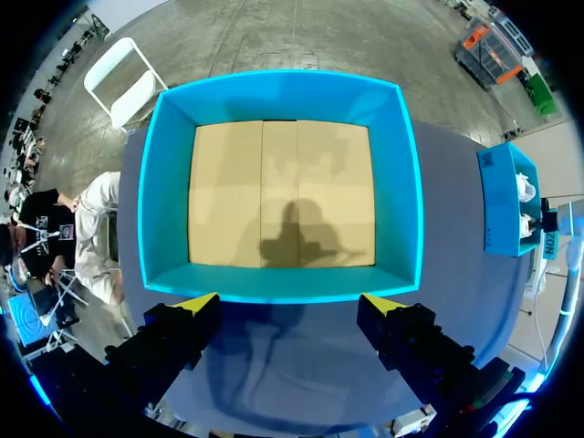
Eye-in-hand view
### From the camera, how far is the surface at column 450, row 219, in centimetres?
34.5 cm

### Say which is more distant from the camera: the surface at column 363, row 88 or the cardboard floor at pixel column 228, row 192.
the cardboard floor at pixel column 228, row 192

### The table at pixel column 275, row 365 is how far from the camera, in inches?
13.5 in

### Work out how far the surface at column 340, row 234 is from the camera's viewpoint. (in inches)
13.4 in

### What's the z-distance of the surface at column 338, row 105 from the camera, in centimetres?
27.8 cm

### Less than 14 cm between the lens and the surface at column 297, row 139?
no

